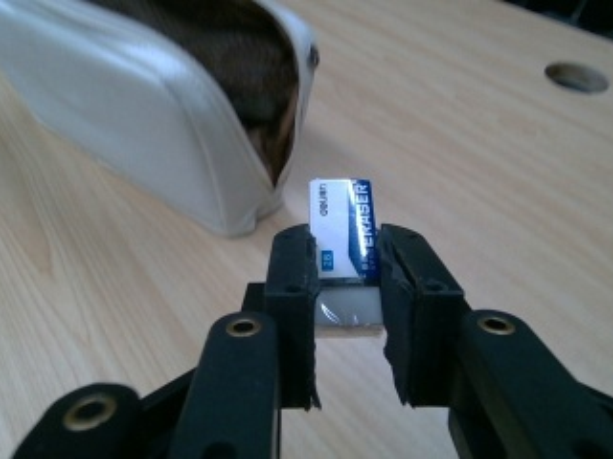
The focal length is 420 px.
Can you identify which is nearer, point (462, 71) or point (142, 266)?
point (142, 266)

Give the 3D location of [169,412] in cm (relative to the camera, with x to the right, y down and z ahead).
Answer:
(-2.1, 2.8, 6.4)

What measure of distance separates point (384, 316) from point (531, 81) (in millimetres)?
330

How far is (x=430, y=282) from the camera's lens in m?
0.074

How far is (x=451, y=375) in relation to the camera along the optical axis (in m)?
0.074

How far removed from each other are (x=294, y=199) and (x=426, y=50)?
216mm

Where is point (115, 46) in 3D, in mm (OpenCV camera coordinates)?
(-72, -70, 158)

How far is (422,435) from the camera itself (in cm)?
16.6

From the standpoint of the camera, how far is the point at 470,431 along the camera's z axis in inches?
2.64

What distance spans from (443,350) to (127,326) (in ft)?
0.538

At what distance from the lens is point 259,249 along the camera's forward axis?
8.78 inches

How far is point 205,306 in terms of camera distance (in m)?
0.201

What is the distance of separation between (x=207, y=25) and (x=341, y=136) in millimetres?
111

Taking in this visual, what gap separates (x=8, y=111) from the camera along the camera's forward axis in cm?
30.3

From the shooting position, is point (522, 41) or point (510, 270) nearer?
point (510, 270)

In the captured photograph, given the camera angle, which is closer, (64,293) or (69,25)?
(69,25)

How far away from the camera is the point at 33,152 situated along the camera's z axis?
274 millimetres

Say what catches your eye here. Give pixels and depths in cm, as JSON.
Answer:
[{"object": "white eraser", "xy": [343, 230], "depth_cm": 9.3}, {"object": "case", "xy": [146, 87], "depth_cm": 15.8}]
